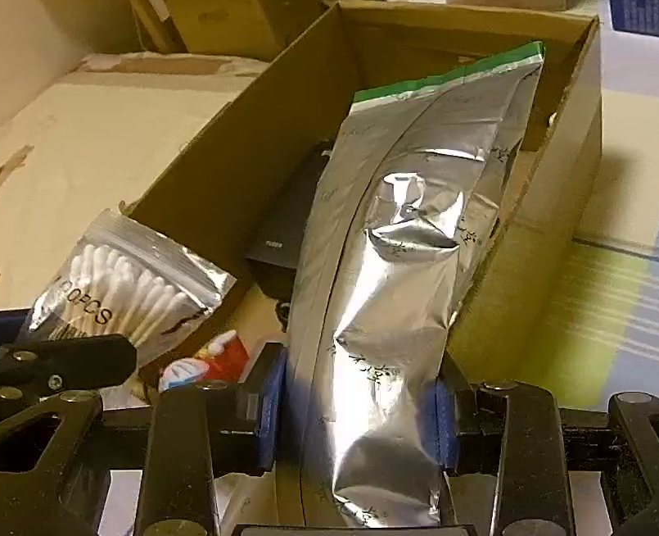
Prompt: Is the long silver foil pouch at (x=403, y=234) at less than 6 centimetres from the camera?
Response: no

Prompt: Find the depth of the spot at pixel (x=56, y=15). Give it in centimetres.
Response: 149.6 centimetres

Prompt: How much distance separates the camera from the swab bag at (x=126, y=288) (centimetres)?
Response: 21.8 centimetres

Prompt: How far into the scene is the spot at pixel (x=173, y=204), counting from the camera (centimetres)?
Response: 38.2 centimetres

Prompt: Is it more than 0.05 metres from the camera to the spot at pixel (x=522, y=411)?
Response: yes

